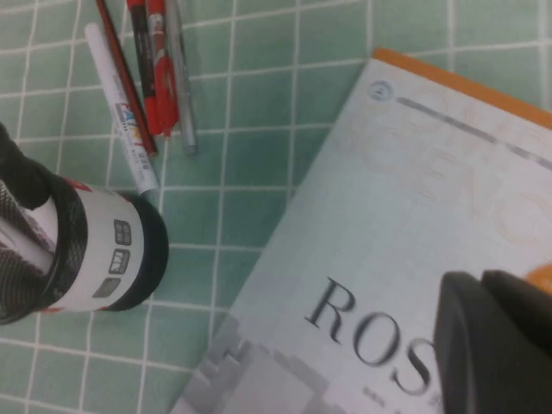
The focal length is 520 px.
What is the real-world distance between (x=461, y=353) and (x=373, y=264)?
19.5cm

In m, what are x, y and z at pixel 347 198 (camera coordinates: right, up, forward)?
(0.044, 0.008, 0.296)

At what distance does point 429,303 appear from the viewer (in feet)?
0.884

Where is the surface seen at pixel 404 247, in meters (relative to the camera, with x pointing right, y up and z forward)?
(0.072, -0.019, 0.278)

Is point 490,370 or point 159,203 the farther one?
point 159,203

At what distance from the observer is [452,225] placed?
0.887 feet

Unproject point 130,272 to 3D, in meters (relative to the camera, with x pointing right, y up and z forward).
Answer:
(-0.086, -0.037, 0.326)

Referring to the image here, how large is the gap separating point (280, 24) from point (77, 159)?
0.607 ft

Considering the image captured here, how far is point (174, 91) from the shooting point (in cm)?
37.1

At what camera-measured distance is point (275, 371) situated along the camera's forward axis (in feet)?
0.973

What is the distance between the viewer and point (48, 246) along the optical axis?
28.9 cm

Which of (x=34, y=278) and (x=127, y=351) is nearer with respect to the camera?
(x=34, y=278)

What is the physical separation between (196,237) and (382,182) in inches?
5.18

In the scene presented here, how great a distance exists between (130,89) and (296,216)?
17.0cm

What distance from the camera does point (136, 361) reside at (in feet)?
1.153

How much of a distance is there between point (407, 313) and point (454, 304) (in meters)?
0.179

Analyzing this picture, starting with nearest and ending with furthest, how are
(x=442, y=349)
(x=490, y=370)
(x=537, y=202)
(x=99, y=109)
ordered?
(x=490, y=370), (x=442, y=349), (x=537, y=202), (x=99, y=109)

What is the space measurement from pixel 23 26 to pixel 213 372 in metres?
0.342

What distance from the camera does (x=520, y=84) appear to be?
0.283 meters

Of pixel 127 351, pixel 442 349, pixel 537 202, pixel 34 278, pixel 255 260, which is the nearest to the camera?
pixel 442 349

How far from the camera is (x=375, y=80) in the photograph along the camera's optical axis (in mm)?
301

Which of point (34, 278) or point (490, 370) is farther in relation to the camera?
point (34, 278)

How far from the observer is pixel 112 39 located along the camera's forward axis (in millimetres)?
399
